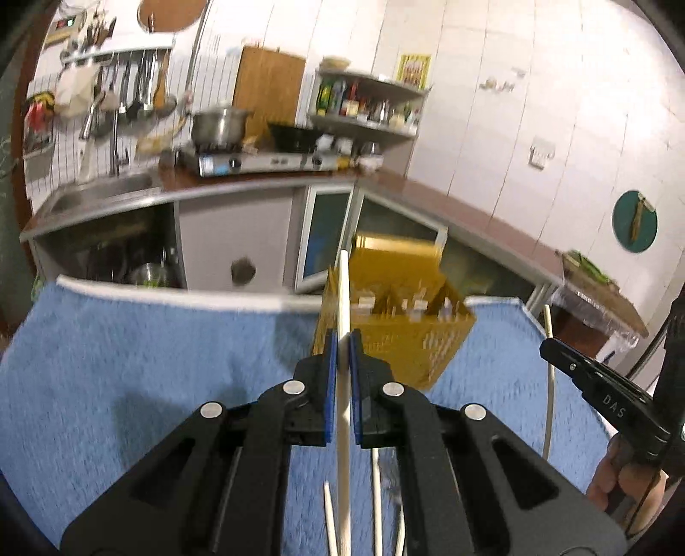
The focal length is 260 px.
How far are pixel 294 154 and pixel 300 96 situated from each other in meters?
0.676

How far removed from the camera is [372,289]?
294 millimetres

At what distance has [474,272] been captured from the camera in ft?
3.538

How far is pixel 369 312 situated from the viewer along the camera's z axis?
31.2 centimetres

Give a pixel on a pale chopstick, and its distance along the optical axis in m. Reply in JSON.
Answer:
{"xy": [343, 300], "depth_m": 0.137}

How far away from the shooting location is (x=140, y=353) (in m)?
0.250

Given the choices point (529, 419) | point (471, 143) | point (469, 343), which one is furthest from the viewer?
point (471, 143)

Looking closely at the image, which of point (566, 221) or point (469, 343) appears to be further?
point (566, 221)

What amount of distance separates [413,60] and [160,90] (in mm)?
1618

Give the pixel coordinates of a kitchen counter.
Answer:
(471, 210)

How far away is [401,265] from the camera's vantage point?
0.934 ft

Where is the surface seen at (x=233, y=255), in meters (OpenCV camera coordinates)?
(-0.483, -0.076, 1.113)

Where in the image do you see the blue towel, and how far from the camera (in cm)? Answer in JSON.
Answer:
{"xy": [150, 364], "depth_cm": 24.4}

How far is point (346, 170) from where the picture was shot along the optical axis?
4.793ft

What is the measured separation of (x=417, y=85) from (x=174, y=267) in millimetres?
1844

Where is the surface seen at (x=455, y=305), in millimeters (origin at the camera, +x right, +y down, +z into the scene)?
(130, 38, 284)

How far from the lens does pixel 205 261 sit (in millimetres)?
1003

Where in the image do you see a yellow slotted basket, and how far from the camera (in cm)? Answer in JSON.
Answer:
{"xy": [403, 338], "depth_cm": 23.9}

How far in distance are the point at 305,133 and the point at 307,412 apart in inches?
52.19

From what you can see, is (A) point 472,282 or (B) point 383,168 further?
(B) point 383,168

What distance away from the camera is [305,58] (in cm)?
125.4
